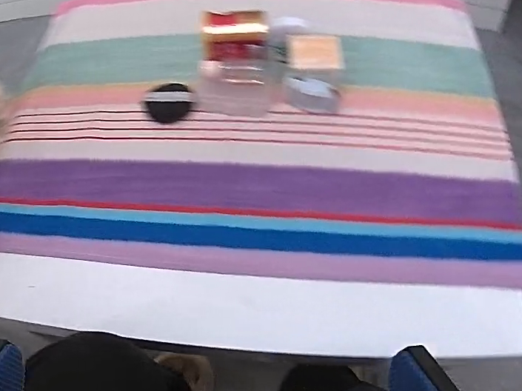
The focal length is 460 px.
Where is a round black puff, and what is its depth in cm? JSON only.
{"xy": [169, 102], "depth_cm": 46.9}
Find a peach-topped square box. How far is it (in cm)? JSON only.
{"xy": [316, 54], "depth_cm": 42.8}
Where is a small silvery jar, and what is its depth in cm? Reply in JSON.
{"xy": [312, 92], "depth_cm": 42.7}
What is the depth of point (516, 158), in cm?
87.0
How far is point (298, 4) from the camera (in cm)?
53.5
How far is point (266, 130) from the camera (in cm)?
44.8
